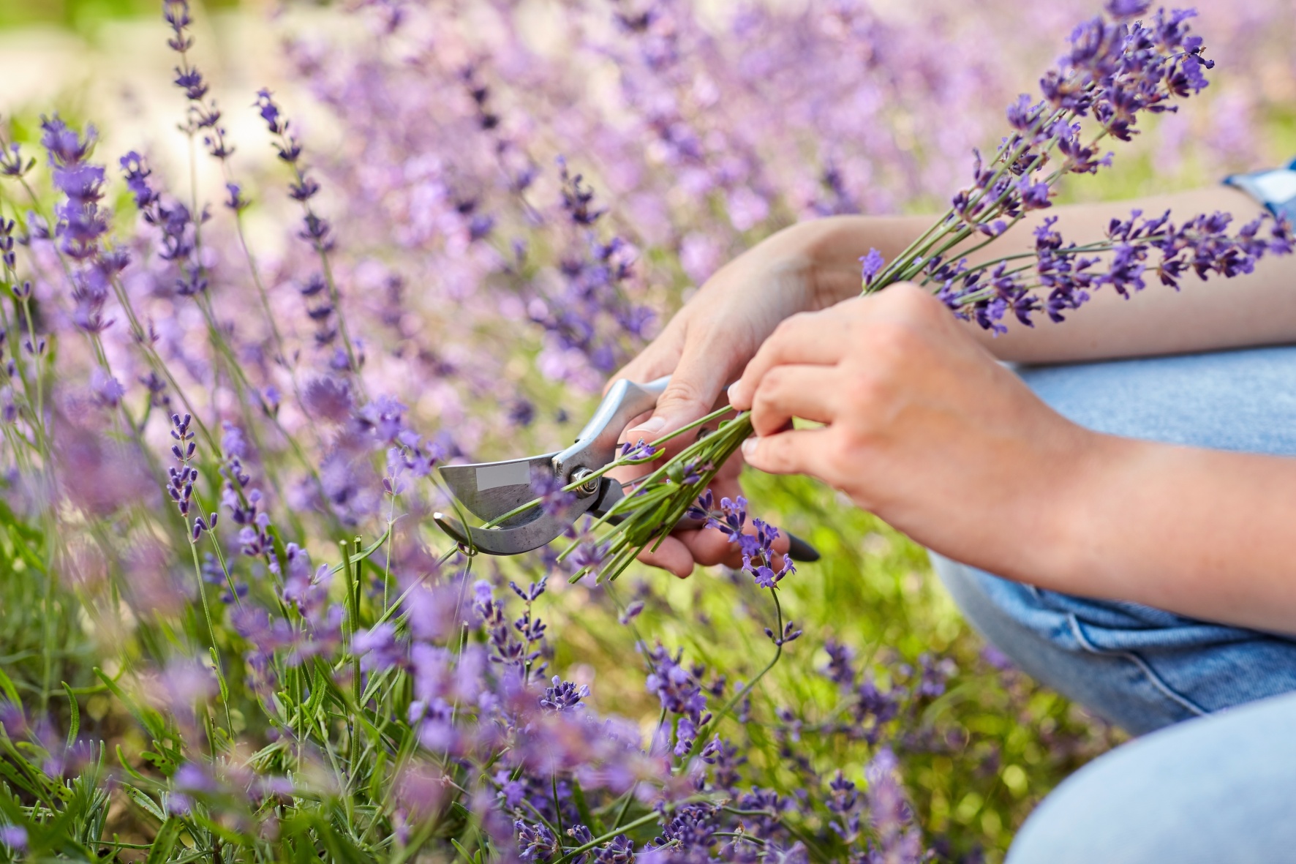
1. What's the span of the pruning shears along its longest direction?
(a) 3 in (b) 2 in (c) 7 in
(c) 7 in
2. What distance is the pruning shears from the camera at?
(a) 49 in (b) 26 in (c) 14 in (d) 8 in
(b) 26 in
